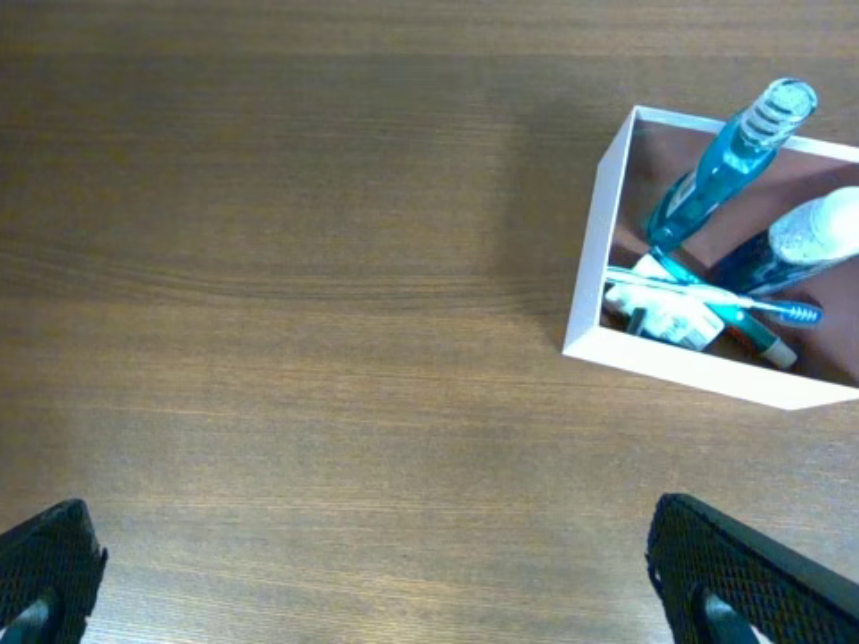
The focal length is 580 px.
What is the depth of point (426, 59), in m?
0.593
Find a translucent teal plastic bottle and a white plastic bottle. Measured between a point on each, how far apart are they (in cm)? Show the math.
Translucent teal plastic bottle: pixel (739, 154), depth ≈ 39.7 cm
White plastic bottle: pixel (834, 226), depth ≈ 39.0 cm
Difference across the image ≈ 7.9 cm
Depth difference = 39.7 - 39.0 = 0.7 cm
Distance = √(difference across the image² + depth difference²) = √(7.9² + 0.7²) = 7.9 cm
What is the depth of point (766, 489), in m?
0.466
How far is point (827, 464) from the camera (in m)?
0.468
